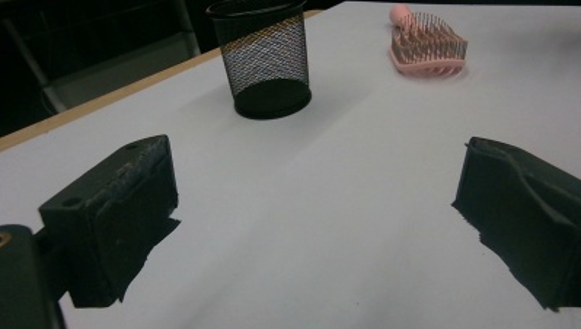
Q1. Could you check if the cup at 264,54 is closer to the camera than 49 cm? Yes or no?
A1. yes

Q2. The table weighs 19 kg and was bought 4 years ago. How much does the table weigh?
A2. The table weighs 19 kg.

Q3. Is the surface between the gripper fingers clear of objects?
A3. Yes, the surface between the fingers is clear.

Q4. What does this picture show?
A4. A black mesh holder and a pink hairbrush sit on a white table, with two dark gripper fingers at the sides of the view.

